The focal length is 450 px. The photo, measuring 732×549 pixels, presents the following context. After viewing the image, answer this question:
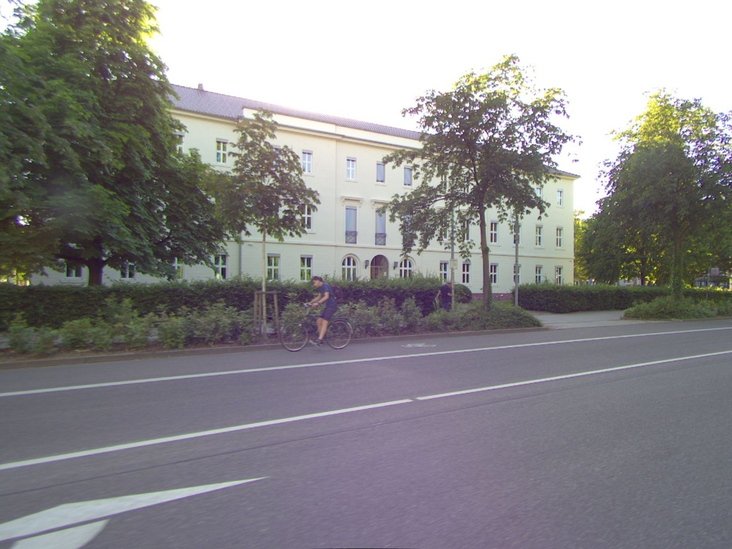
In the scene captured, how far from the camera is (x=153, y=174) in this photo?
1992 centimetres

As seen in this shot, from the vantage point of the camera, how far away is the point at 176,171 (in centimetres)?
2070

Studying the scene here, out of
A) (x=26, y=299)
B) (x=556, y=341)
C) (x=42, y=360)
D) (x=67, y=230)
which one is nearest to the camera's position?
(x=42, y=360)

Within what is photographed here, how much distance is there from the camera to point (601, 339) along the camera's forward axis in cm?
1207

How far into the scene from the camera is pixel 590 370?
7.46 m

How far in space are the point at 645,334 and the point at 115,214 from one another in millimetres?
18308

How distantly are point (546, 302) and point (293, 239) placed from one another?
61.7ft

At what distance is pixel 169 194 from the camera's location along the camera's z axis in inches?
770

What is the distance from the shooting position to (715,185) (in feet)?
66.6

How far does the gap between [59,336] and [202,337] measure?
10.6ft

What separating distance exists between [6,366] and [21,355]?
0.62 meters

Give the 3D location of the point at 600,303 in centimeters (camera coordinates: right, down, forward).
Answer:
(1530, 182, 2930)

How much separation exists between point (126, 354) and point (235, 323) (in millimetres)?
3258

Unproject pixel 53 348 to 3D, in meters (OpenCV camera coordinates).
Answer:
(-6.77, 1.55, 9.76)

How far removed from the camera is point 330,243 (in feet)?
120

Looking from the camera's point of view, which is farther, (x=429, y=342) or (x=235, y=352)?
(x=429, y=342)

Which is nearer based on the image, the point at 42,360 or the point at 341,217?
the point at 42,360

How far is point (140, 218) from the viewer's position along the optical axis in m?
18.2

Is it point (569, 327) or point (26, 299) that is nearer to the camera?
point (26, 299)

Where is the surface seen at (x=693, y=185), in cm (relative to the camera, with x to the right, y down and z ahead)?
(1509, -396, 2075)

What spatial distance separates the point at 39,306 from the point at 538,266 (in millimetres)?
44373

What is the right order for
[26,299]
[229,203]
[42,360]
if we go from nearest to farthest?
[42,360]
[229,203]
[26,299]

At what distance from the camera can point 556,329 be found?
50.3ft
